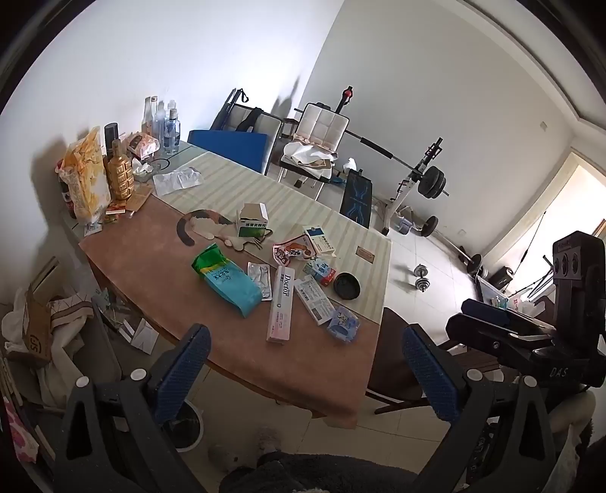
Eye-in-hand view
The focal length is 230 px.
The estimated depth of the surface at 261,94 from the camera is 1.37 m.
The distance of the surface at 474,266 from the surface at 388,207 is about 1.37 m.
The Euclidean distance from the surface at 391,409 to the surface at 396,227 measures 1.78 m.
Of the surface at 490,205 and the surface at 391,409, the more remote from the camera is the surface at 490,205.
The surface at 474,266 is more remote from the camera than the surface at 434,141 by 0.50 m.
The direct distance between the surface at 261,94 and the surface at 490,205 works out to 2.60 m.
